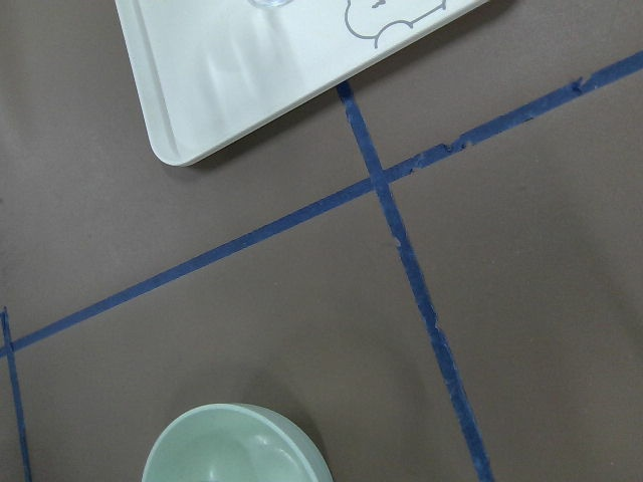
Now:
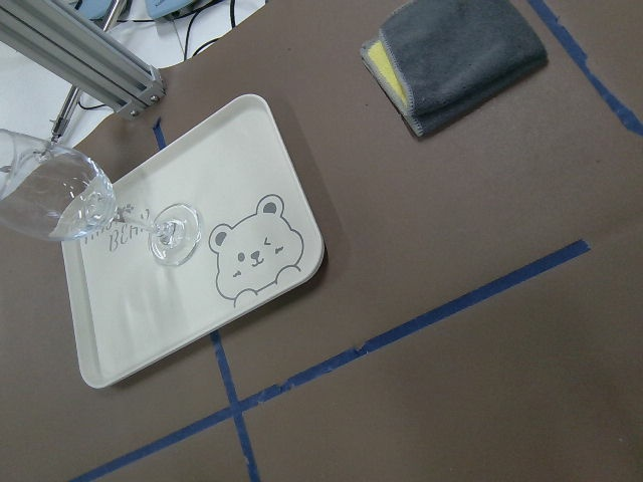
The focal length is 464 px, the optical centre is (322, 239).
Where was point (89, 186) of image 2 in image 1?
out of view
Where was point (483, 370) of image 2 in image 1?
out of view
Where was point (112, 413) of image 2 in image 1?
[195, 199]
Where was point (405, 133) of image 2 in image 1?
out of view
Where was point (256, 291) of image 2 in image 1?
[411, 23]
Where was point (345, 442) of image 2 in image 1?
[554, 209]
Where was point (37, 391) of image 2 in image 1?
[90, 182]
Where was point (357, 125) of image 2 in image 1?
out of view
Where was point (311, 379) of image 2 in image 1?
[500, 132]
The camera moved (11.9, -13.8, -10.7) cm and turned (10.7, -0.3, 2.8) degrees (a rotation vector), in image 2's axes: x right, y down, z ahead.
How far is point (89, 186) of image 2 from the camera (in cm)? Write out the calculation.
Match in image 1: out of view, so can't triangulate
Depth: about 38.1 cm
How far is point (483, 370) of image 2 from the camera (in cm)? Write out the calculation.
Match in image 1: out of view, so can't triangulate
Depth: about 34.6 cm
